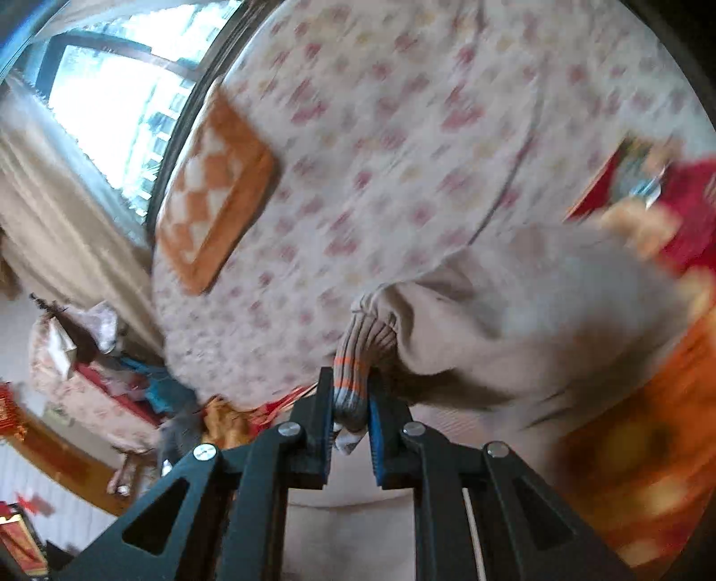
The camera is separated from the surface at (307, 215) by 17.0 inches.
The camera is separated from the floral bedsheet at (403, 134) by 12.7 inches.
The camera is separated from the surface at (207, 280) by 21.9 inches.
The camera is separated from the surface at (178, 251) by 21.6 inches.
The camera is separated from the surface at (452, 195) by 12.1 inches.
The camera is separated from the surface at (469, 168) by 11.2 inches.
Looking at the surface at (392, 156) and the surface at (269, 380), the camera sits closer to the surface at (392, 156).
